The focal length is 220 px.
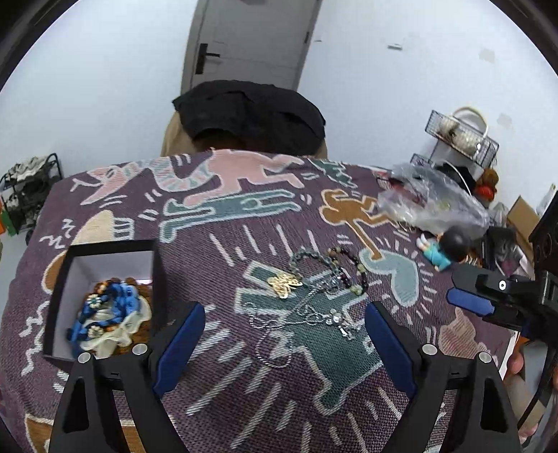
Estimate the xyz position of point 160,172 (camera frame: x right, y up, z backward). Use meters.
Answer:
(-0.221, 0.104, -0.364)

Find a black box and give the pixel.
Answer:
[62, 301]

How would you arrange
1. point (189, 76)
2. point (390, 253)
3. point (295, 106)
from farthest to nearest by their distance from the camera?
point (189, 76), point (295, 106), point (390, 253)

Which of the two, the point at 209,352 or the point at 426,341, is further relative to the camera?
the point at 426,341

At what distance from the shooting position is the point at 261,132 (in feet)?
2.005

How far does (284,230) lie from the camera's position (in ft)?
1.035

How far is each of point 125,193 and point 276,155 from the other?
1.040ft

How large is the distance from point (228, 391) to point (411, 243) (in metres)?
0.382

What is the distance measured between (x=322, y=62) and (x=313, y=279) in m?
1.570

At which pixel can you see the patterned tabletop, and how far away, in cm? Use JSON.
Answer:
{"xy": [224, 222], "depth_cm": 30.2}

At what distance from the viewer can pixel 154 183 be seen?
1.132ft

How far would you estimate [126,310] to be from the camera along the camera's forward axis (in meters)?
0.151

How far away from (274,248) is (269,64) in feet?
5.291

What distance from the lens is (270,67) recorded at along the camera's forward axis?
1339mm

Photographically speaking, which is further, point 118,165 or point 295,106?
point 295,106

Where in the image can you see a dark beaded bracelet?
(348,269)

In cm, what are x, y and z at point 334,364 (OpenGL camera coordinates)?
(5.2, -13.0, -17.5)

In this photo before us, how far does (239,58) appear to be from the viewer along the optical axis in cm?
120.3

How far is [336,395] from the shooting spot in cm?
14.9

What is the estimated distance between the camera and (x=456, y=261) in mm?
289
